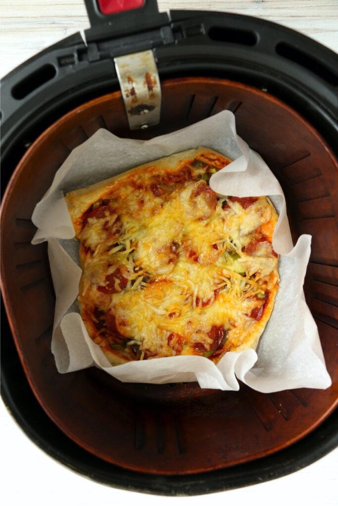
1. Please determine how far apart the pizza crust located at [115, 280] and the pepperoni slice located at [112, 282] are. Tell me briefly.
Close to 0.3cm.
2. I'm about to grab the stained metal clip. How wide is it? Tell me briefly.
It's about 2.1cm across.
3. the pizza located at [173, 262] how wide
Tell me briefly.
Maybe 13.6cm.
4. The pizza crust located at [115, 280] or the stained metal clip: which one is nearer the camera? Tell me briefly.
The stained metal clip is nearer the lens.
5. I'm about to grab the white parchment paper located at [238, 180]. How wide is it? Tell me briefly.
I'd estimate 21.4cm.
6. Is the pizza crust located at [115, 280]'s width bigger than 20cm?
No.
